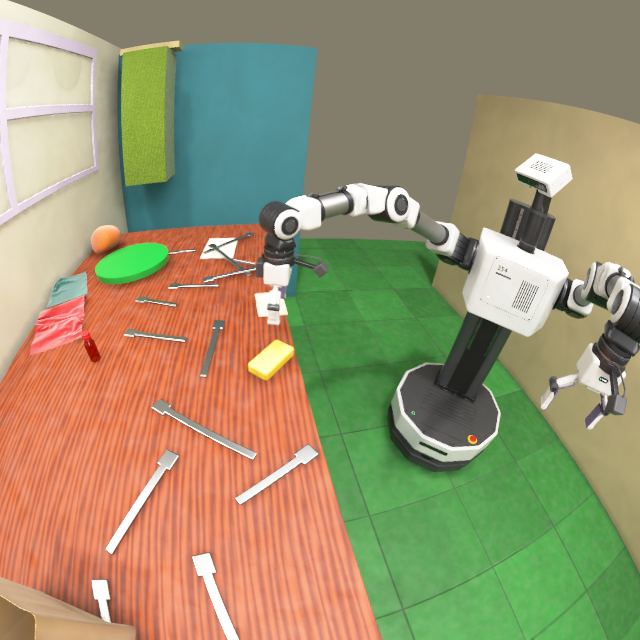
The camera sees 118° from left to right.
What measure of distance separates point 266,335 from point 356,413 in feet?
3.079

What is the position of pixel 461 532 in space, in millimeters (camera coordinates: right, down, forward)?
(631, 947, 1053)

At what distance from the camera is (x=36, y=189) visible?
0.731m

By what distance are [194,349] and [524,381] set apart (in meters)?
2.064

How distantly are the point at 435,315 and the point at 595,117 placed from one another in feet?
6.367

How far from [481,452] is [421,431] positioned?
1.348 ft

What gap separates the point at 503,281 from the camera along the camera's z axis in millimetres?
881

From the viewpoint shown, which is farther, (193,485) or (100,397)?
(100,397)

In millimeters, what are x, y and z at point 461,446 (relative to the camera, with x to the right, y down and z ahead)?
(611, 547, 1167)

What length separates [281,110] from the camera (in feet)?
5.289

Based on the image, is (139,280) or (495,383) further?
(495,383)

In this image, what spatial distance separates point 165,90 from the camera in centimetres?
115.5

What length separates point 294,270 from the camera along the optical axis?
2333 mm

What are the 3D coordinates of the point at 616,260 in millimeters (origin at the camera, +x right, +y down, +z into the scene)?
(1559, -313, 1076)

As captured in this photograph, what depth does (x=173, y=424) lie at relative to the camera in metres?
0.580

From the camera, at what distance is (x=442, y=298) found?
271.0 centimetres

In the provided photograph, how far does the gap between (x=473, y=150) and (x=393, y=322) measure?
157.9 centimetres

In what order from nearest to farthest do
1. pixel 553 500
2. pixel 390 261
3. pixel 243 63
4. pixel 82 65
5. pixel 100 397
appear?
pixel 100 397
pixel 82 65
pixel 553 500
pixel 243 63
pixel 390 261

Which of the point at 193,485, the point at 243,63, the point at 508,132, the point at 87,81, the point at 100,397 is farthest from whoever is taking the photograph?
the point at 508,132

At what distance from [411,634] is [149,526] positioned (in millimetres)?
1079

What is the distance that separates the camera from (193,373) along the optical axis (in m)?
0.704

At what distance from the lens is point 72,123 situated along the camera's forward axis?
87.3 cm

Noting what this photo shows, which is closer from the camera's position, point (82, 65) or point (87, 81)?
point (82, 65)
